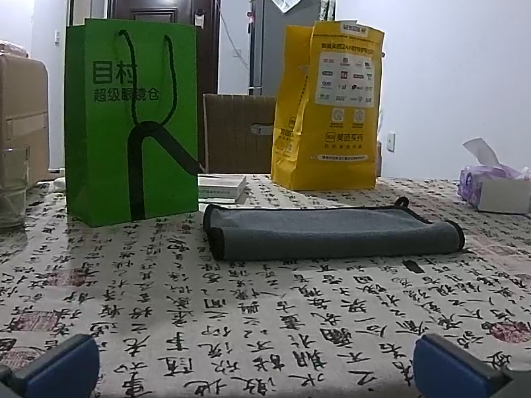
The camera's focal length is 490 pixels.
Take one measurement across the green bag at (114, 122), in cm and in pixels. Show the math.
Real span ≈ 18.9 cm
Edge pixels: (64, 122), (199, 122)
Apparent span = 199 − 64 = 135 px
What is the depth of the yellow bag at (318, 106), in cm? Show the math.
Real span ≈ 19.0 cm
Edge pixels: (277, 105), (378, 109)
Apparent span = √((378 − 277)² + (109 − 105)²) = 101 px
Distance from the camera = focal length × real span ÷ apparent span = 490 × 19.0 ÷ 101 = 92.2 cm
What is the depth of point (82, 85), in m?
0.580
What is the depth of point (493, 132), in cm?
143.5
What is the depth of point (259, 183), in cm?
94.4
